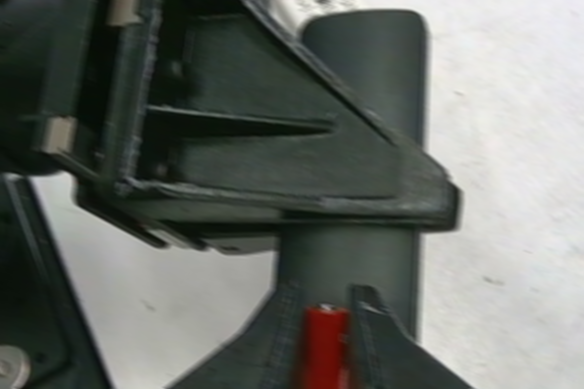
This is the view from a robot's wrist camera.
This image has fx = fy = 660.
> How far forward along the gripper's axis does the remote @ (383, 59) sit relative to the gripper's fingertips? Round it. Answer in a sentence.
I'd say 7 centimetres.
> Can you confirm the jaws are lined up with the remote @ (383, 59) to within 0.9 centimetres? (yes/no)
no
